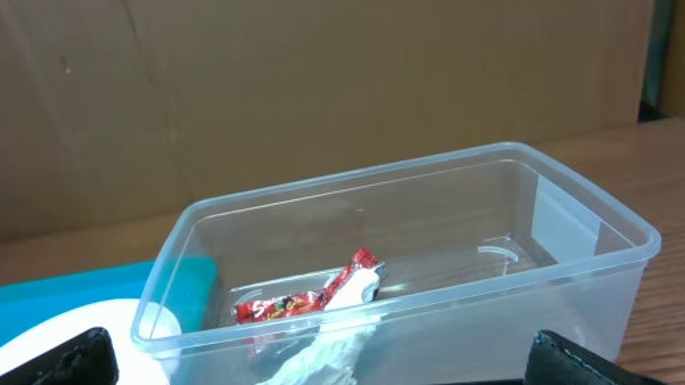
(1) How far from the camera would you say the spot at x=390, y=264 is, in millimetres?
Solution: 424 mm
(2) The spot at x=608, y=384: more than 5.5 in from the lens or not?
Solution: no
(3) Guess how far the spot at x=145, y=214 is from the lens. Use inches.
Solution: 24.5 in
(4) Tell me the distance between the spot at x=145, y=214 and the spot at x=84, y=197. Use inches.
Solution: 3.5 in
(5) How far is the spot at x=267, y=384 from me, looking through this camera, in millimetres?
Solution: 258 mm
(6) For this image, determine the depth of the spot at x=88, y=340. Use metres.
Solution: 0.083 m
